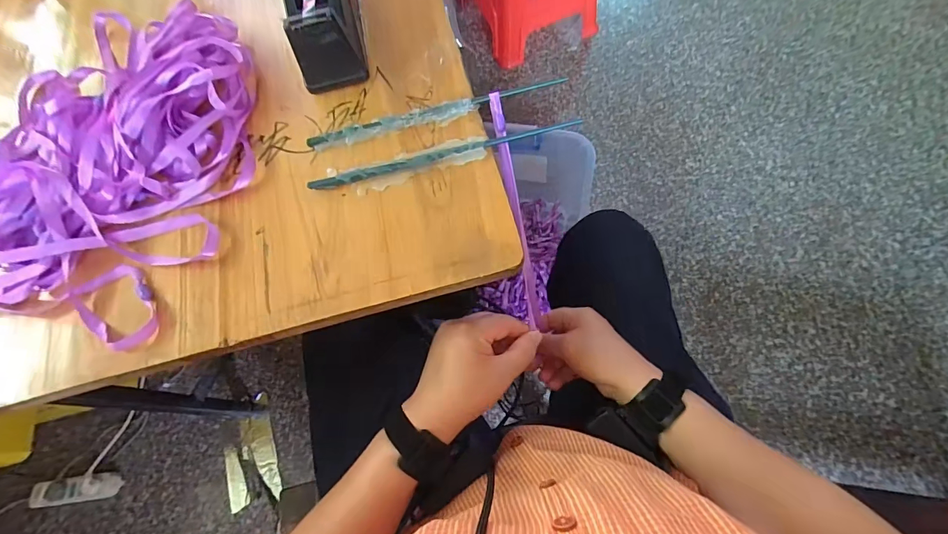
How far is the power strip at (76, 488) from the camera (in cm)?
95.3
